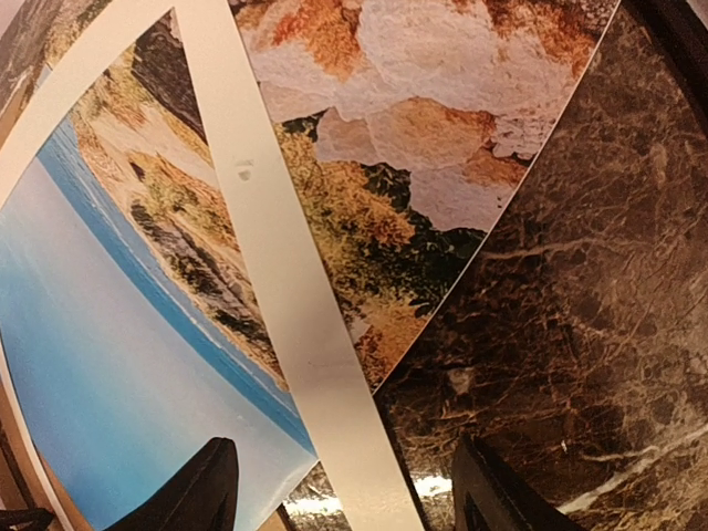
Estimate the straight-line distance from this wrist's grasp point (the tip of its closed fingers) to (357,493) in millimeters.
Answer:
30

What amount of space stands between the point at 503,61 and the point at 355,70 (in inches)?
1.76

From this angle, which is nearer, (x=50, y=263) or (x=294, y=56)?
(x=294, y=56)

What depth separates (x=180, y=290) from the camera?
0.432ft

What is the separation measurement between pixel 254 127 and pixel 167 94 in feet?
0.169

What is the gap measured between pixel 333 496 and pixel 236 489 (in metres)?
0.036

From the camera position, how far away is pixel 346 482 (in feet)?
0.368

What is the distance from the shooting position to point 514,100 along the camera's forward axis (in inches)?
3.56

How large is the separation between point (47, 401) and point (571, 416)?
279 millimetres

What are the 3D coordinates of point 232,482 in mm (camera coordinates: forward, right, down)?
(93, -32, 62)

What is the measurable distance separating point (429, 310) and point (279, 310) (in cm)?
4.6

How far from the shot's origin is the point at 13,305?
0.646 feet

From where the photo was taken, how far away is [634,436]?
0.080m

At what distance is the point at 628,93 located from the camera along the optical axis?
0.078 metres

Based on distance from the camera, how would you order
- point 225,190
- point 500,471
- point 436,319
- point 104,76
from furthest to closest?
point 104,76, point 225,190, point 436,319, point 500,471

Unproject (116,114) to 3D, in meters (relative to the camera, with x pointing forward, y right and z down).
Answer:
(0.146, -0.106, -0.071)

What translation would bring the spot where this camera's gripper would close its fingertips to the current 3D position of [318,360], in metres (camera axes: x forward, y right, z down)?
(0.020, -0.008, -0.023)

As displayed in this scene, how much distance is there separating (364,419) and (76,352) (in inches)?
6.20

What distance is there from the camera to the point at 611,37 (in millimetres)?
78

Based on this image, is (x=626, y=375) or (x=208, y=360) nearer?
(x=626, y=375)

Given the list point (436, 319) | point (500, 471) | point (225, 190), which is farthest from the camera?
point (225, 190)

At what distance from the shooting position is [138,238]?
0.459 ft

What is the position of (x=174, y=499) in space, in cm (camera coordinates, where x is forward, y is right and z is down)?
(6.2, -3.5, 4.7)

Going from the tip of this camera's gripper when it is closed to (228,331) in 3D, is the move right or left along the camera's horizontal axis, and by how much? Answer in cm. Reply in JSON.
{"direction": "left", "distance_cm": 4.0}

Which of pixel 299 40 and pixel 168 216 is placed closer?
pixel 299 40

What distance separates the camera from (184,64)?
0.428ft

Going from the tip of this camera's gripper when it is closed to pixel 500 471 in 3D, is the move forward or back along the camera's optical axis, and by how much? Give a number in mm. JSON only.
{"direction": "back", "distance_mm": 22}
